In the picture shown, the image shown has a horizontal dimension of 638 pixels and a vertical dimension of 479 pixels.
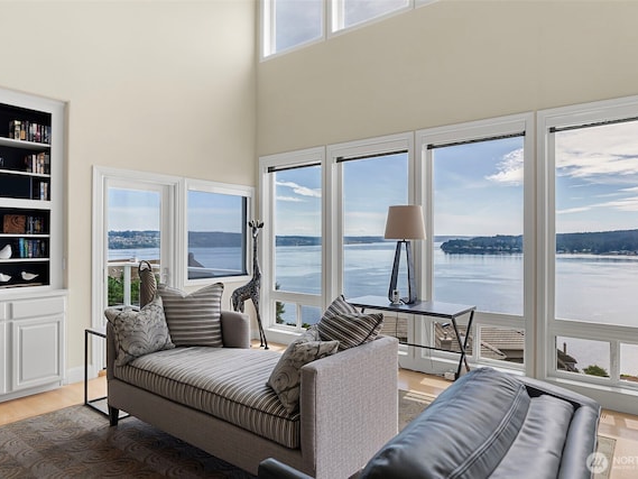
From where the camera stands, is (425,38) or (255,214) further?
(255,214)

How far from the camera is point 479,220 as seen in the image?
165 inches

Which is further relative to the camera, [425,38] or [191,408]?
[425,38]

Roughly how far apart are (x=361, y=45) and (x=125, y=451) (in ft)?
14.2

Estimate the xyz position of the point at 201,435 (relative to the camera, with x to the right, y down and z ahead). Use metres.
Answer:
(-0.65, 1.09, 2.52)

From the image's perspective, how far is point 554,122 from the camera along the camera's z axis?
3.69m

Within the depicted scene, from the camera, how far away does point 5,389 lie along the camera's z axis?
12.1ft

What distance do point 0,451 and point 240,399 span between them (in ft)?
5.69

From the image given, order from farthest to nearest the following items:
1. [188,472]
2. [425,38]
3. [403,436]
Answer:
1. [425,38]
2. [188,472]
3. [403,436]

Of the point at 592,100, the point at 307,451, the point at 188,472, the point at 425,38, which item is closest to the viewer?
the point at 307,451

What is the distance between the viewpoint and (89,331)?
11.5 feet

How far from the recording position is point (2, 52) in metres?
3.76

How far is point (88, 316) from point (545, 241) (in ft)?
13.7

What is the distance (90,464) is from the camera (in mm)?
2660

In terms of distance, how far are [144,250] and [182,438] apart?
2.70 metres

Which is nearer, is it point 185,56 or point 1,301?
point 1,301

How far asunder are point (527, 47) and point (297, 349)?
3283mm

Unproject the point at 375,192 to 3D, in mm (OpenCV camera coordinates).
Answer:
(614, -514, 4892)

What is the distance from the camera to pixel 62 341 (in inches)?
159

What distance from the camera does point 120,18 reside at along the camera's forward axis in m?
4.55

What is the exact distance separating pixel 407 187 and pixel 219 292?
2.21 meters

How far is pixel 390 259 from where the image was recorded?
4821 millimetres

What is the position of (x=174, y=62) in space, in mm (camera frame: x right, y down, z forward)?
(-1593, -1955, 5009)
